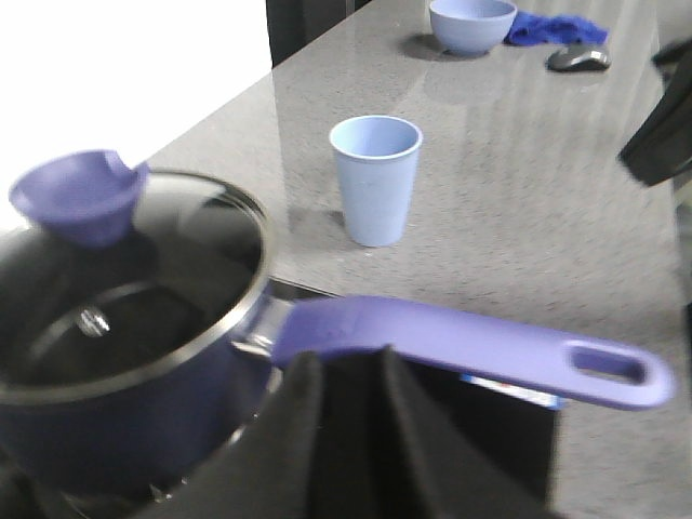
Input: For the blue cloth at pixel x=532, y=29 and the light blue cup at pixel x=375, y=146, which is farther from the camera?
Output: The blue cloth is more distant.
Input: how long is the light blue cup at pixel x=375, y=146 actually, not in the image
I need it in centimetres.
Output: That's around 12.6 cm.
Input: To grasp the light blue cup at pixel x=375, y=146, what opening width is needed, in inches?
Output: Just about 2.7 in.
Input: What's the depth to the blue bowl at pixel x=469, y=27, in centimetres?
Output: About 88.1 cm from the camera.
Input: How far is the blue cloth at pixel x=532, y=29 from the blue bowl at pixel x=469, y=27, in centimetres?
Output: approx 17.8 cm
